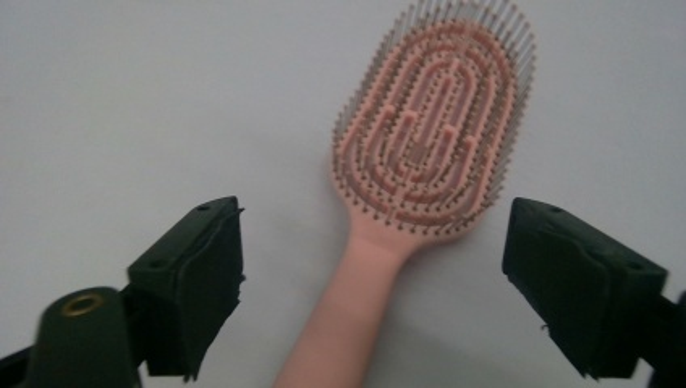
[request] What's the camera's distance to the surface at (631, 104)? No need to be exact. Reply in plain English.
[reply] 19 centimeters, roughly.
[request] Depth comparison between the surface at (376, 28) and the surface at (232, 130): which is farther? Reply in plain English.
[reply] The surface at (376, 28) is deeper.
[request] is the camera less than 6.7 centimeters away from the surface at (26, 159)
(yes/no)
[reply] No
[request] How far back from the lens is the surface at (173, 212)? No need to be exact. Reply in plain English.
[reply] Maybe 15 centimeters.
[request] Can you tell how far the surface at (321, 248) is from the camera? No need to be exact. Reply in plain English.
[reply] That's 15 centimeters.
